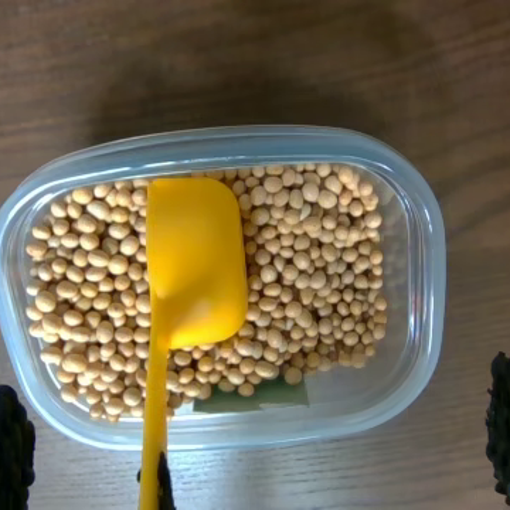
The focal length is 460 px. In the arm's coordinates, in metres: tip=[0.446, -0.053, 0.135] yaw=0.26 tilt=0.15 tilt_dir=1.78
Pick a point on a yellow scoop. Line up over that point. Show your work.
Yellow scoop: pixel (196, 248)
Going straight down, the gripper lands at: (243, 299)
Offset right in the image ≈ -0.016 m
Offset up in the image ≈ 0.018 m
Image right, in the arm's axes = (cos(yaw), sin(yaw)) = (cos(0.26), sin(0.26)) = (0.966, 0.257)
Image up, in the arm's axes = (-sin(yaw), cos(yaw)) = (-0.257, 0.966)
Move = offset right × image right + offset up × image up = -0.016 × (0.966, 0.257) + 0.018 × (-0.257, 0.966) = (-0.020, 0.013) m
Target = tip + move = (0.446, -0.053) + (-0.020, 0.013) = (0.426, -0.040) m
Distance to move = √((-0.020)² + 0.013²) = 0.024 m
Lined up before the move (within 0.02 m)? 0.024 ≥ 0.02, so no
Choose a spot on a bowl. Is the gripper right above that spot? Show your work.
Bowl: pixel (356, 397)
Going straight down, the gripper lands at: (243, 299)
Offset right in the image ≈ 0.045 m
Offset up in the image ≈ -0.047 m
Image right, in the arm's axes = (cos(yaw), sin(yaw)) = (cos(0.26), sin(0.26)) = (0.966, 0.257)
Image up, in the arm's axes = (-sin(yaw), cos(yaw)) = (-0.257, 0.966)
Move = offset right × image right + offset up × image up = 0.045 × (0.966, 0.257) + (-0.047) × (-0.257, 0.966) = (0.056, -0.034) m
Target = tip + move = (0.446, -0.053) + (0.056, -0.034) = (0.502, -0.087) m
Distance to move = √(0.056² + (-0.034)²) = 0.066 m
Lined up (within 0.02 m)? 0.066 ≥ 0.02, so no
